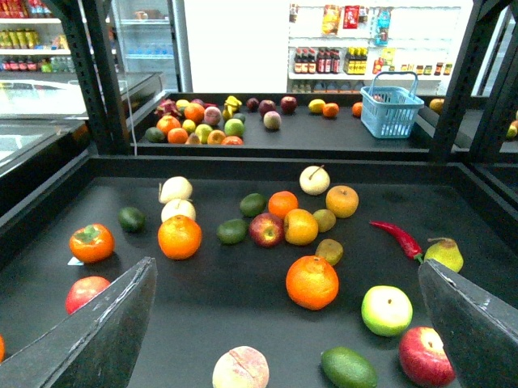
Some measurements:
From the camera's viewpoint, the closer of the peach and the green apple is the peach.
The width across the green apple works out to 85mm.
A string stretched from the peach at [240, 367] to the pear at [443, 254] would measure 477mm.
